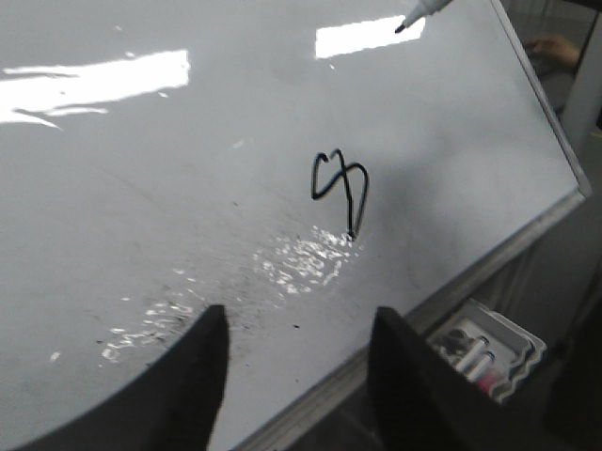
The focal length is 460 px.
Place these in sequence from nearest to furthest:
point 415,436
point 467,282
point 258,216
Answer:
point 415,436, point 258,216, point 467,282

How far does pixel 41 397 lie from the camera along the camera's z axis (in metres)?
0.208

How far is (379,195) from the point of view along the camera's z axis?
37.1 cm

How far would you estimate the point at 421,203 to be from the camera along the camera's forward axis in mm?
399

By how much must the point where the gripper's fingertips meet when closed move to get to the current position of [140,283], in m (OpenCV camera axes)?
(-0.085, 0.007, 0.129)

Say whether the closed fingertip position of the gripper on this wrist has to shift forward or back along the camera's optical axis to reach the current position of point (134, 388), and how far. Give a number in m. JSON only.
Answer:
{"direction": "back", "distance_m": 0.041}

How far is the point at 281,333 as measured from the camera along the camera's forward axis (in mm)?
284

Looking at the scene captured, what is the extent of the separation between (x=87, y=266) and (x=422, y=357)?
0.638 ft

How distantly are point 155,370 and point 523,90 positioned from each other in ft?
1.960

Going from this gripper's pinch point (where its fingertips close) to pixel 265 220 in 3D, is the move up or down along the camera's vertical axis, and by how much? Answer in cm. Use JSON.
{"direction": "up", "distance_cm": 2.4}

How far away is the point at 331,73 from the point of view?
373 mm

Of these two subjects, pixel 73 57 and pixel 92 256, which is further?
pixel 73 57

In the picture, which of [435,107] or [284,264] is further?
[435,107]

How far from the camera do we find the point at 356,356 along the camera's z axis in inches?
12.17

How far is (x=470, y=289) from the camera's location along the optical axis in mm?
399

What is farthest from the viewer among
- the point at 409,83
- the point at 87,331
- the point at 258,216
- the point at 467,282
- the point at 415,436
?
the point at 409,83

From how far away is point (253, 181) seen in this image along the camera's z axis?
0.303 m

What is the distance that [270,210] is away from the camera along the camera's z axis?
30.5 cm

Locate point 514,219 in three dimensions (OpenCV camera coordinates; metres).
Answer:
(0.220, 0.013, 0.483)

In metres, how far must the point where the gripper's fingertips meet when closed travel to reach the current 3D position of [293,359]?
0.177

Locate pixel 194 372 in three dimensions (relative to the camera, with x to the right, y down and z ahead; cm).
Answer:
(-1.9, 2.9, 8.1)

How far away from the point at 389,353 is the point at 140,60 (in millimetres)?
247

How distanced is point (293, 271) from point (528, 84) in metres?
0.449

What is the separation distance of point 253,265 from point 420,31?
0.318 meters

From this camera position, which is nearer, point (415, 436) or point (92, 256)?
point (415, 436)

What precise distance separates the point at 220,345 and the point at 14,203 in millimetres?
174

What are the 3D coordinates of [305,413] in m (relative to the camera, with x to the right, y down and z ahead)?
(0.002, 0.121, 0.273)
